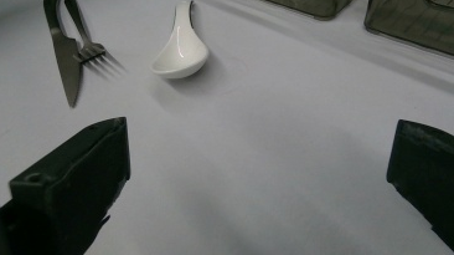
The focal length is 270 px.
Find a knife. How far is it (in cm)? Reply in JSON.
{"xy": [65, 44], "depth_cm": 26.1}
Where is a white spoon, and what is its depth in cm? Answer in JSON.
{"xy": [184, 54], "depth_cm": 21.0}
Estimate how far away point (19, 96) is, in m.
0.222
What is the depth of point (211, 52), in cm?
21.4
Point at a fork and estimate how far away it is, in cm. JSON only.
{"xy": [92, 50], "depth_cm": 24.3}
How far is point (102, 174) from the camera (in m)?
0.069
